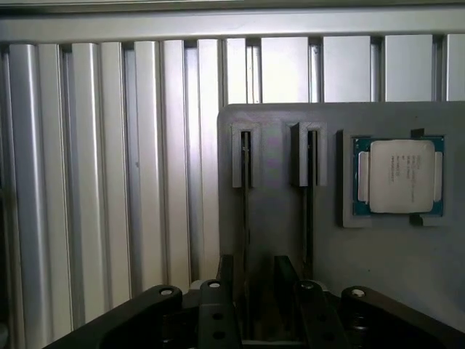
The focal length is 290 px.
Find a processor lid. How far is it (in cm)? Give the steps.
Pixel: (402, 175)
Edge pixels: (401, 139), (401, 213)
Size in pixels = 213 − 139 = 74 px
Actual size ≈ 4.2 cm
Depth = focal length × actual size / size in pixels = 290 × 4.2 / 74 = 16.5 cm
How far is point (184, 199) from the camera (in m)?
0.19
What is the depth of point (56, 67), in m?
0.19
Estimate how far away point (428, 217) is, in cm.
16.8
